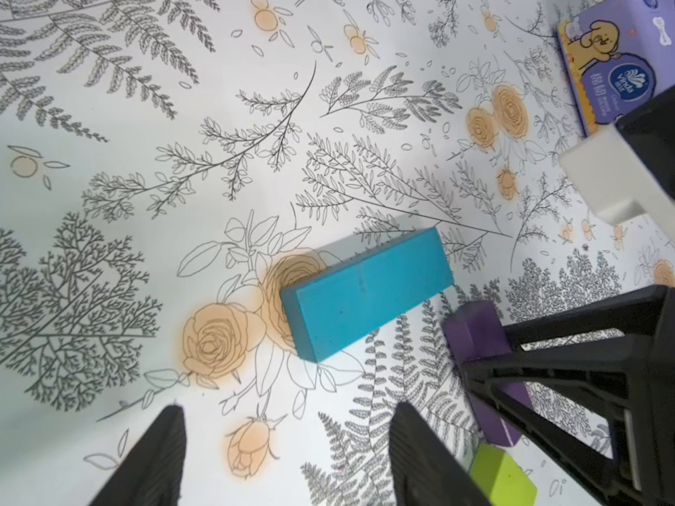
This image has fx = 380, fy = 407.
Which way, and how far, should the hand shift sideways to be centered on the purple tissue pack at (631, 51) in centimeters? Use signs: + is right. 26.1
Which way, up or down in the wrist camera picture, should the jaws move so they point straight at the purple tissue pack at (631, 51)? up
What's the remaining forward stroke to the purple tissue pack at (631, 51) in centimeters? 24.1
